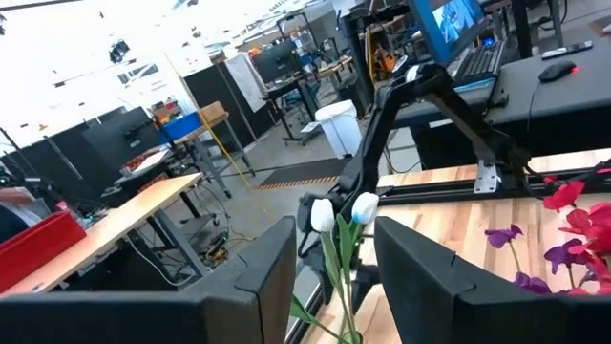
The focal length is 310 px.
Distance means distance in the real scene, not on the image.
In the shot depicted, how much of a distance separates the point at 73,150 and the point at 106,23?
282.9cm

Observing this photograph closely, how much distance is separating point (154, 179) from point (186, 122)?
994 mm

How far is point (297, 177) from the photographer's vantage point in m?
3.698

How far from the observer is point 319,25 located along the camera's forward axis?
196.36 inches

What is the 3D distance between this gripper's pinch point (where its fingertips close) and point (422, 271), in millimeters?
42

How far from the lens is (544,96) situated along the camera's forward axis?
0.939m

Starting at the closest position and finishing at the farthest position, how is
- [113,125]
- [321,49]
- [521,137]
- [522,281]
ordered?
[522,281] < [521,137] < [113,125] < [321,49]

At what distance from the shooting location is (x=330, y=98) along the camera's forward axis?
16.035ft

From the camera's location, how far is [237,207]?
3.680m

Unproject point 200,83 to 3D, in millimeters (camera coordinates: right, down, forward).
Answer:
(-1665, -1403, 4737)

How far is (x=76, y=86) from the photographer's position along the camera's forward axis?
4.436 metres

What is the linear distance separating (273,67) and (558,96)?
3958 millimetres

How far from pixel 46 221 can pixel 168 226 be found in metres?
0.749

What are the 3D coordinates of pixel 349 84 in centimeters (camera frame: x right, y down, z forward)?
(60.7, -131.7, 450.7)

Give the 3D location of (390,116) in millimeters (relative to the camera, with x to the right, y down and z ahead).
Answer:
(154, -110, 577)

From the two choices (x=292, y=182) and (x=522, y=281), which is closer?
(x=522, y=281)

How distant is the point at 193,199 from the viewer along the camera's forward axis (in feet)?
13.674

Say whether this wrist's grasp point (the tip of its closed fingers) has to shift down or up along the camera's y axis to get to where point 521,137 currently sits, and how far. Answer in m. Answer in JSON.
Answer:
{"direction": "up", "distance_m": 0.132}

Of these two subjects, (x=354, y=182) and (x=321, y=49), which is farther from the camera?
(x=321, y=49)

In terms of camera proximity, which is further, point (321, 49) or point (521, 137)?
point (321, 49)

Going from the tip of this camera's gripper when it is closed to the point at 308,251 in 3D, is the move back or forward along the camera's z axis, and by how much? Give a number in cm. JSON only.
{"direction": "forward", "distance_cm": 49.8}

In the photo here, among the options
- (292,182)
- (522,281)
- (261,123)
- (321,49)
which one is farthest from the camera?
(261,123)

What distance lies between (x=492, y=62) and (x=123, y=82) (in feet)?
17.236

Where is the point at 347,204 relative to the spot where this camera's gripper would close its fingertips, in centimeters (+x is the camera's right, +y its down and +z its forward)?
(6.2, 3.7, 46.4)

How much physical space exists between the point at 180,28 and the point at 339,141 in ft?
11.062

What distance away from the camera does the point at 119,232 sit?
1851mm

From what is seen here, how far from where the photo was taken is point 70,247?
2.008 meters
